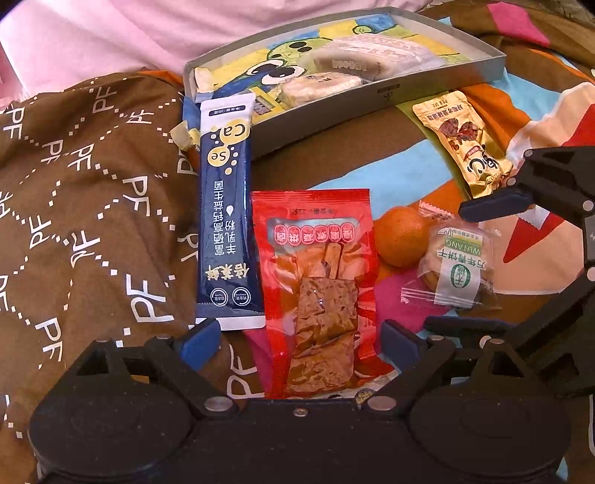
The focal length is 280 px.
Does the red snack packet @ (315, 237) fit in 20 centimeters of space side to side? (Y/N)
Y.
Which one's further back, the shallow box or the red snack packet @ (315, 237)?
The shallow box.
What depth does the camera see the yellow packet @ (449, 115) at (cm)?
~20.0 centimeters.
